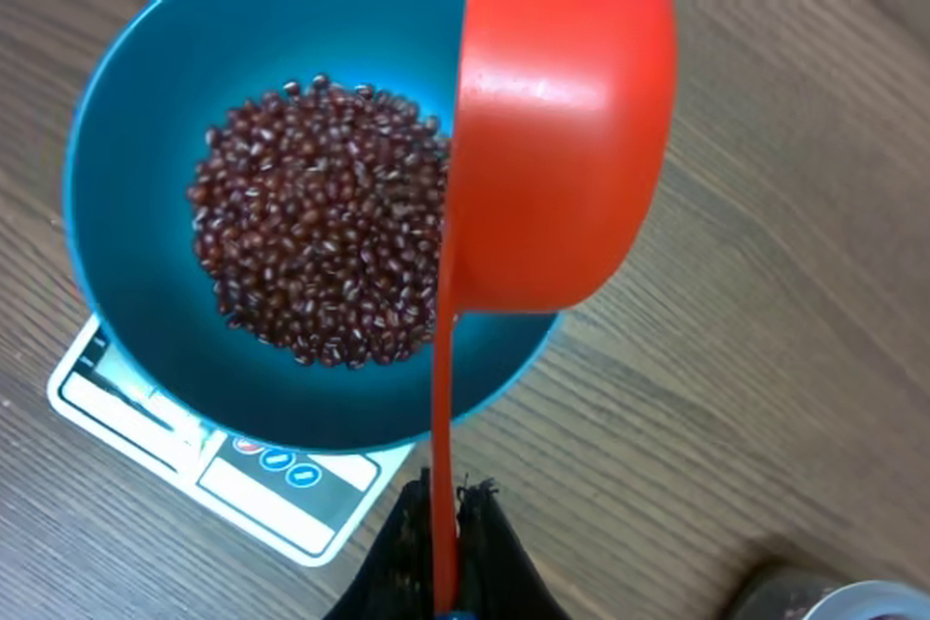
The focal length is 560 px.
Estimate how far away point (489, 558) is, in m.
0.067
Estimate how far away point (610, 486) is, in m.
0.294
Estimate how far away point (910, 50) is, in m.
0.319
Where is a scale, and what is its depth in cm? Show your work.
Pixel: (290, 496)
Edge pixels: (49, 381), (368, 509)
Size in the image = √((368 - 49)² + (509 - 381)²) = 344 px
Physical size ≈ 15.5 cm
Depth = focal length × physical size / size in the image = 560 × 15.5 / 344 = 25.2 cm
